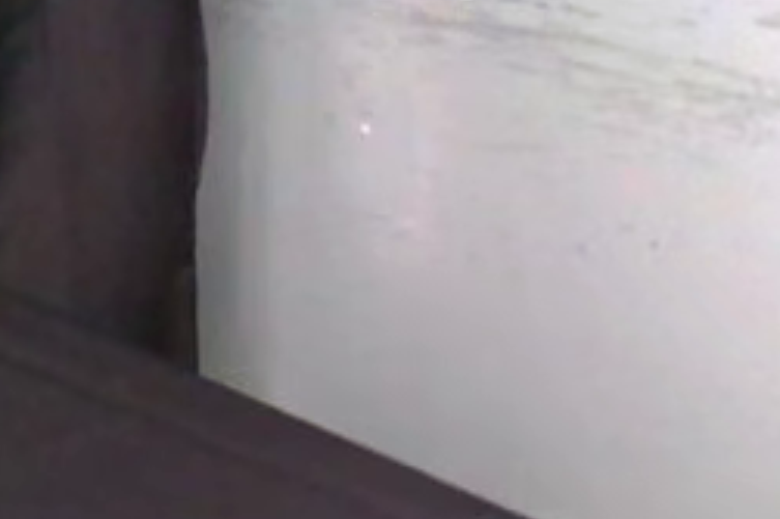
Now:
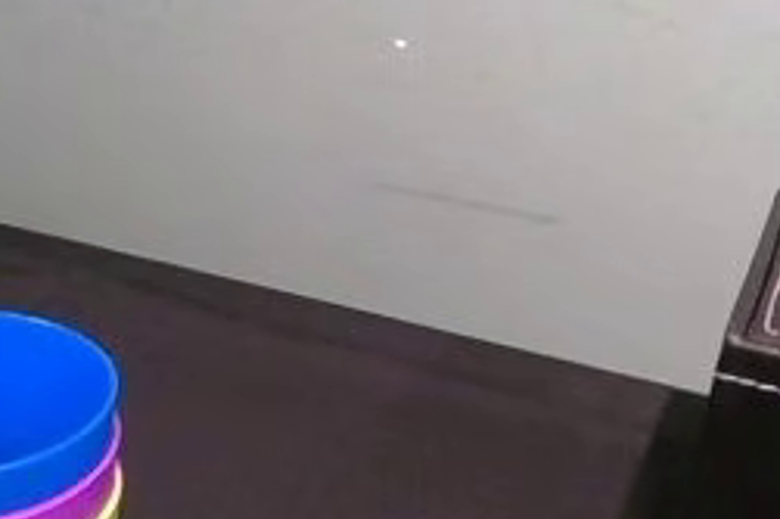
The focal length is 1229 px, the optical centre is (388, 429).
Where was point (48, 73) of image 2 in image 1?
[526, 297]
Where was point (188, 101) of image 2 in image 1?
[659, 341]
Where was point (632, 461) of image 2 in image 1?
out of view
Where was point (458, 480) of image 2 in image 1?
out of view
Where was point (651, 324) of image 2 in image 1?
out of view
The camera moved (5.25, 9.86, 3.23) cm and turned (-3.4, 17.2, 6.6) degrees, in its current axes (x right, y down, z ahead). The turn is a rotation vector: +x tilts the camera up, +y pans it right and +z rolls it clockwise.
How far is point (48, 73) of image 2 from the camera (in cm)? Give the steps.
In image 1: (526, 297)
Lens distortion: small
Corrected for the turn = (526, 297) rotated by (3.4, -17.2, -6.6) degrees = (133, 226)
Disparity in y = 226 - 73 = 153 px
Pixels from centre = 226 - 429 = -203 px
Depth = (focal length · move down - pixels from centre · move ahead) / disparity = (1229 · 9.86 - (-203) · 3.23) / 153 = (12117.94 - (-655.69)) / 153 = 12773.63 / 153 = 83.5 cm
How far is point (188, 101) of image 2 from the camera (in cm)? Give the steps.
In image 1: (659, 341)
Lens distortion: small
Corrected for the turn = (659, 341) rotated by (3.4, -17.2, -6.6) degrees = (271, 260)
Disparity in y = 260 - 101 = 159 px
Pixels from centre = 260 - 429 = -169 px
Depth = (focal length · move down - pixels from centre · move ahead) / disparity = (1229 · 9.86 - (-169) · 3.23) / 159 = (12117.94 - (-545.87)) / 159 = 12663.81 / 159 = 79.6 cm
